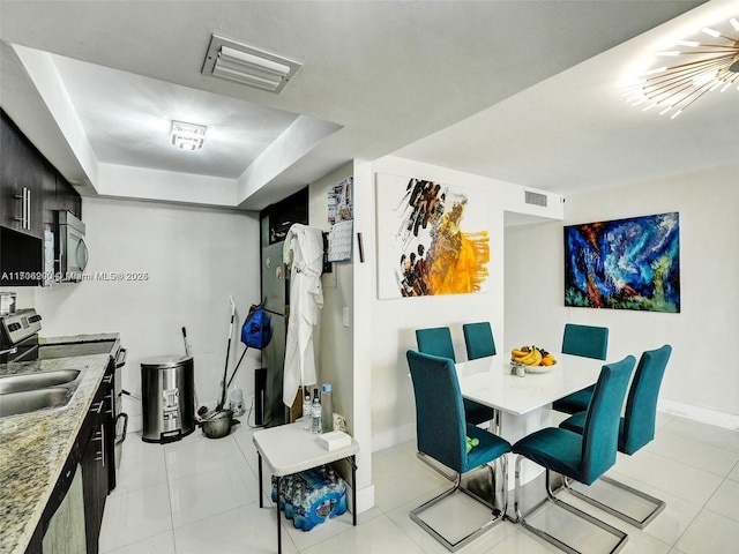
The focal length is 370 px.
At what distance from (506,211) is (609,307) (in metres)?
1.68

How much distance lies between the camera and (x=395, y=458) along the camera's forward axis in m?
3.02

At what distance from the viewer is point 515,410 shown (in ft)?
6.49

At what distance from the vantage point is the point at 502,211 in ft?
13.5

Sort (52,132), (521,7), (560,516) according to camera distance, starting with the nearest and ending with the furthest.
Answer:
1. (521,7)
2. (52,132)
3. (560,516)

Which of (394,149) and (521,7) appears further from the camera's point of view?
(394,149)

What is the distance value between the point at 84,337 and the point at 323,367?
6.87 ft

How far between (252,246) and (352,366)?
7.77ft

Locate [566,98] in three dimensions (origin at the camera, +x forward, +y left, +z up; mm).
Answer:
(2219, -1174, 1064)

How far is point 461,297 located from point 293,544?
2.46m

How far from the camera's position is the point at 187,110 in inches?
88.4

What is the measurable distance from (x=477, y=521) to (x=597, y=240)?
11.8 feet

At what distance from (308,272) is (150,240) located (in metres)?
2.04

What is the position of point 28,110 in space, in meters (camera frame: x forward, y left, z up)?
(1.65, 1.51, 0.74)

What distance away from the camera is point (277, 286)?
11.4ft

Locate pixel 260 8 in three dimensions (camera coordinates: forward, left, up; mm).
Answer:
(1073, 315, 775)

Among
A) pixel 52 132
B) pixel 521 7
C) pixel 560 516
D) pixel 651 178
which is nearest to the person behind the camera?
pixel 521 7

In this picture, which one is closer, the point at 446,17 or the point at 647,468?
the point at 446,17

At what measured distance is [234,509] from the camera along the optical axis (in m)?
2.36

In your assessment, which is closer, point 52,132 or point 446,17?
point 446,17

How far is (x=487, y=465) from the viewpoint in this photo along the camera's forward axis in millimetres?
2783

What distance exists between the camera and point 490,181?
3.96 m

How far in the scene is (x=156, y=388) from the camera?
329cm
